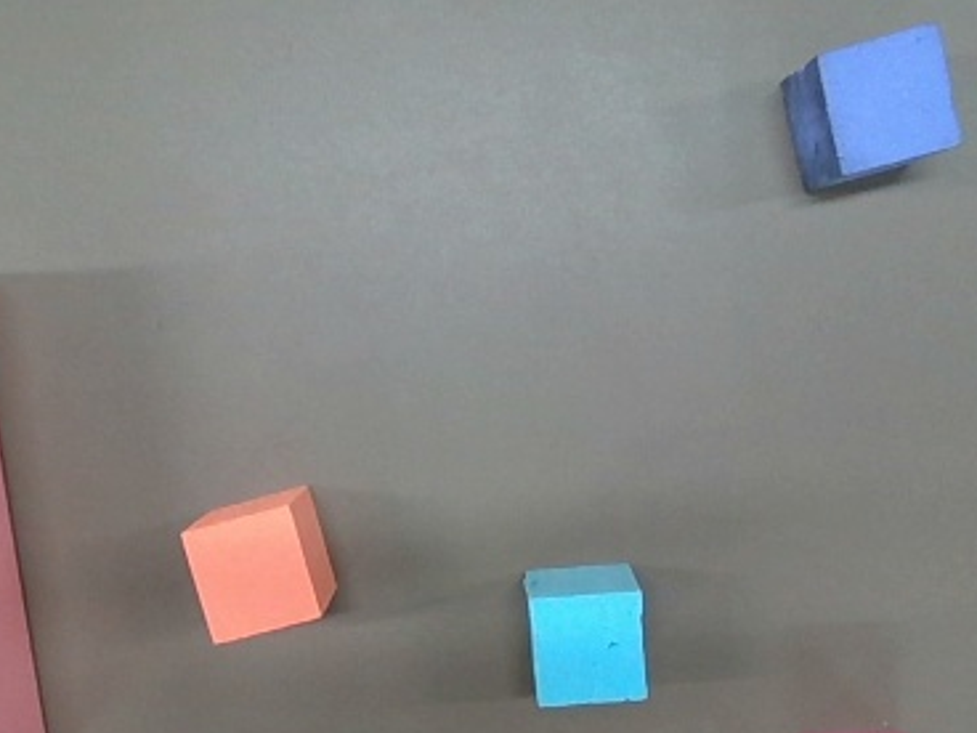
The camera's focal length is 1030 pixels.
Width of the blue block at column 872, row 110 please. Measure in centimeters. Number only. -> 7.6
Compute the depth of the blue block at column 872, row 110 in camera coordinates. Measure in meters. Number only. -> 0.488
